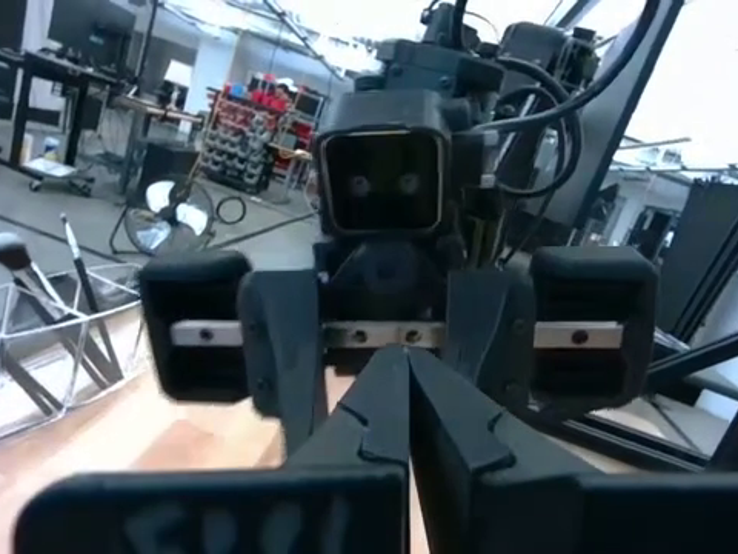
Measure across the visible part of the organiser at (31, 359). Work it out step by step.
True size ≈ 9.7 cm
Edges: (19, 288), (47, 422)
Size in pixels = √((47 − 19)² + (422 − 288)²) = 137 px
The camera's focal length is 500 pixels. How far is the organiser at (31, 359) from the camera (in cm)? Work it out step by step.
Depth = focal length × true size ÷ size in pixels = 500 × 9.7 ÷ 137 = 35.4 cm
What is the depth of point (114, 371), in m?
0.42
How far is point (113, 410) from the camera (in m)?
0.38
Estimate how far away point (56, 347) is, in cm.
35.3
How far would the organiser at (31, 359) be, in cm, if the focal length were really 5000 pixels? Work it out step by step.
Depth = focal length × true size ÷ size in pixels = 5000 × 9.7 ÷ 137 = 354.0 cm
